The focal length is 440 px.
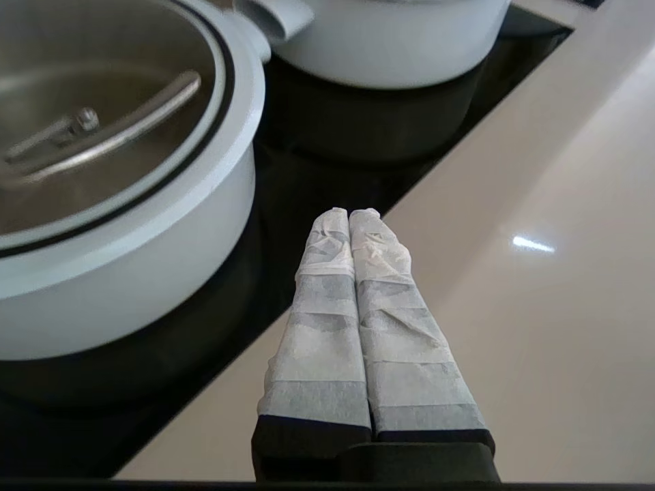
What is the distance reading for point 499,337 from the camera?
1.165 feet

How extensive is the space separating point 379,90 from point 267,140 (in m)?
0.16

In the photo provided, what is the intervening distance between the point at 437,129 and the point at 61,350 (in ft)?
1.36

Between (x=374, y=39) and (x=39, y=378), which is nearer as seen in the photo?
(x=39, y=378)

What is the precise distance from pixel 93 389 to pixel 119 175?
0.18 metres

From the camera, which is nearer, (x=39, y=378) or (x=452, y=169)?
(x=39, y=378)

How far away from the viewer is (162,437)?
29.2 cm

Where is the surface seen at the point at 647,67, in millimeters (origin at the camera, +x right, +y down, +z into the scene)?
(411, -229, 580)

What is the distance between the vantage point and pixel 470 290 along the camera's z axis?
14.90 inches

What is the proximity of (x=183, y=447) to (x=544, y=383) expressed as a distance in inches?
10.45

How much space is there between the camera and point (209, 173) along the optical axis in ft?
0.88

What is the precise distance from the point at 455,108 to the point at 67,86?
1.360 feet

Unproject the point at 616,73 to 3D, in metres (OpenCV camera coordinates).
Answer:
(0.367, -0.219, 0.571)

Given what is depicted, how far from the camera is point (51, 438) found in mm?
283

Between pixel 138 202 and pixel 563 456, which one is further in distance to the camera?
pixel 563 456

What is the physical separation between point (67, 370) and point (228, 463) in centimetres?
13.6

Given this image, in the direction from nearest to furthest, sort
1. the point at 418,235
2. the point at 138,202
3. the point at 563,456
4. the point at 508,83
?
1. the point at 138,202
2. the point at 563,456
3. the point at 418,235
4. the point at 508,83

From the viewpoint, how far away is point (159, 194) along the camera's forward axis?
0.25 m

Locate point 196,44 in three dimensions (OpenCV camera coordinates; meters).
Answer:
(-0.106, -0.164, 0.359)

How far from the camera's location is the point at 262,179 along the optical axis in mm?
438

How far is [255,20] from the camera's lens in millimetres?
458

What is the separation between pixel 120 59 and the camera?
0.43m

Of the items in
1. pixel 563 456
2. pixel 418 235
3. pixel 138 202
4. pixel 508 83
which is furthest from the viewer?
pixel 508 83
